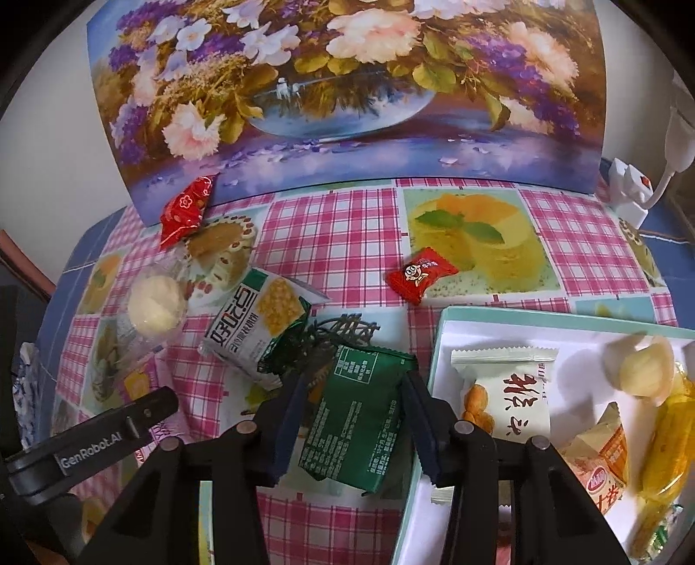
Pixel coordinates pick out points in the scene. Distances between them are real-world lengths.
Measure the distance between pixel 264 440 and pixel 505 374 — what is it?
0.115m

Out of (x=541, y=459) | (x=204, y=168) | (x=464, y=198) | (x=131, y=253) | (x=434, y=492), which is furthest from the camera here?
(x=131, y=253)

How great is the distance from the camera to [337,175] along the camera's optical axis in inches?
9.39

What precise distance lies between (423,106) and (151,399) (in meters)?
0.298

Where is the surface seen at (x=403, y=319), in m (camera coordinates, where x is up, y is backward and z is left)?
(-0.008, -0.168, -0.032)

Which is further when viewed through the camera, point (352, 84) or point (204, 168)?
point (204, 168)

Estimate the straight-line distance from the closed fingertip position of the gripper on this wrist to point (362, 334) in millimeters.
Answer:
43

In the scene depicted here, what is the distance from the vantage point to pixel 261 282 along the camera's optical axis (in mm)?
163

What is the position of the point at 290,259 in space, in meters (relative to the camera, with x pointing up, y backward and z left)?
(0.037, -0.207, 0.049)

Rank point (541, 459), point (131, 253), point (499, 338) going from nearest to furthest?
point (541, 459) < point (499, 338) < point (131, 253)

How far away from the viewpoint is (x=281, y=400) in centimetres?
9.3

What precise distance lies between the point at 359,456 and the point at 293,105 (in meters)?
0.270

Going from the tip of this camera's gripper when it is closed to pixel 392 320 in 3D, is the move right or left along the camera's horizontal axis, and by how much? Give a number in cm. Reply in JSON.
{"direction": "right", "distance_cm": 2.5}

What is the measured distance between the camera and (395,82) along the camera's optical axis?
16.5 centimetres

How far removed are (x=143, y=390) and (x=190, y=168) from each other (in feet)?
0.786

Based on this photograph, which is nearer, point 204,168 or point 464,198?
point 464,198

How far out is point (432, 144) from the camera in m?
0.203

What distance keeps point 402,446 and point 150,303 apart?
0.662 feet

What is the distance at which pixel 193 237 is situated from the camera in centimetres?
25.3

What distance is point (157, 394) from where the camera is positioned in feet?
0.415

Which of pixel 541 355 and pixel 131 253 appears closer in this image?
pixel 541 355

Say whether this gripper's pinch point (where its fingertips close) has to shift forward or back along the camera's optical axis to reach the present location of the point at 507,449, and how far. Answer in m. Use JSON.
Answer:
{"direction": "back", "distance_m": 0.062}

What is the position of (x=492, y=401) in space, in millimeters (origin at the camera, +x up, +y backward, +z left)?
(-47, -113, -69)

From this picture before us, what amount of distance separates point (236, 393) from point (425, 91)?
0.918 feet

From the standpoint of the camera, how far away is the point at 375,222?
0.211m

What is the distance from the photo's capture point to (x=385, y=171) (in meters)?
0.230

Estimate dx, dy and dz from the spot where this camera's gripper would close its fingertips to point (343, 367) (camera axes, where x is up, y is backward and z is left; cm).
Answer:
(0.5, -0.4, 0.5)
